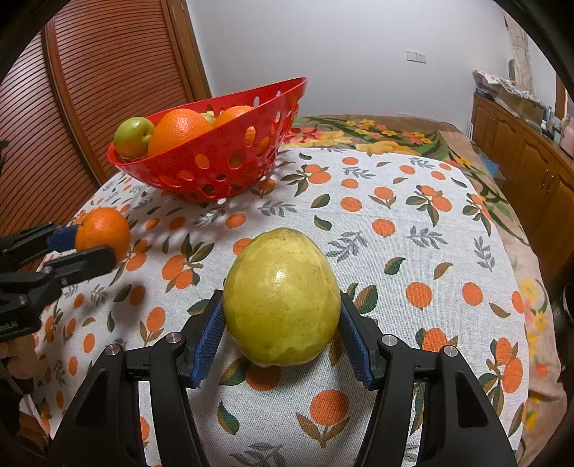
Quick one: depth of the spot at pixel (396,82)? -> 1347 mm
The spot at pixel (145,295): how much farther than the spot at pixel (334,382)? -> 60 mm
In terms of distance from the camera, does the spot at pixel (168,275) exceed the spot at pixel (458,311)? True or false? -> true
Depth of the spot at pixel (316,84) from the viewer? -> 1611 mm
